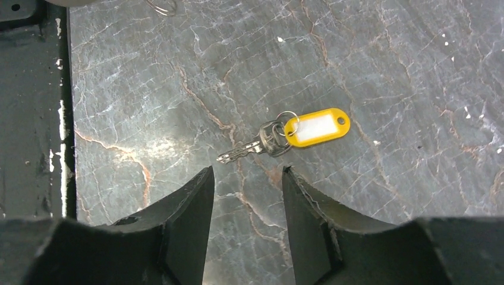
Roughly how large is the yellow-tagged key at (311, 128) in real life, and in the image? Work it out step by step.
Physical size ≈ 4.9 cm
Edges: (285, 136), (349, 118)
Size in the image = √((349 − 285)² + (136 − 118)²) = 66 px
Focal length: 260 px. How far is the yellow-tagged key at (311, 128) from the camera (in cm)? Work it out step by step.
Depth = focal length × physical size ÷ size in the image = 260 × 4.9 ÷ 66 = 19.3 cm
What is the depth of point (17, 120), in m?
0.18
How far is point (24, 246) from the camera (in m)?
0.03
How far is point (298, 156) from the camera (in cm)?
18.0
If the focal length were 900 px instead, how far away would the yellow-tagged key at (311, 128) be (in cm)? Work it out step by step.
Depth = focal length × physical size ÷ size in the image = 900 × 4.9 ÷ 66 = 66.8 cm
